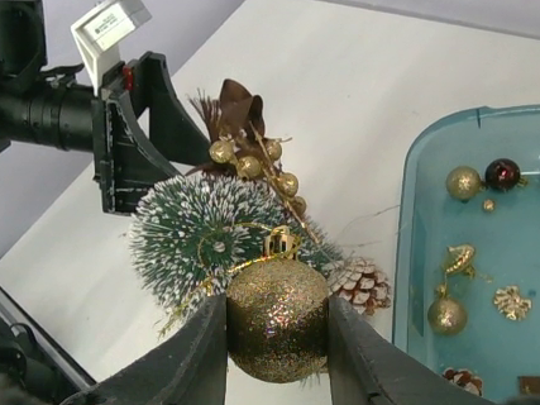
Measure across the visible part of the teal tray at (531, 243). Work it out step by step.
Actual size ≈ 27.6 cm
Edges: (537, 105), (537, 375)
Apparent size = 375 - 105 = 270 px
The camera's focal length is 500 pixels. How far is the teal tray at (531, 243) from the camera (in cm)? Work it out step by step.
Depth = focal length × actual size / apparent size = 500 × 27.6 / 270 = 51.1 cm
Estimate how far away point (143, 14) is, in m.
0.38
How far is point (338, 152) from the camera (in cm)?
67.6
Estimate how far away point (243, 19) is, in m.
0.91
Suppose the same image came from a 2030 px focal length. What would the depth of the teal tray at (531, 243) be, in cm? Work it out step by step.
Depth = focal length × actual size / apparent size = 2030 × 27.6 / 270 = 207.5 cm
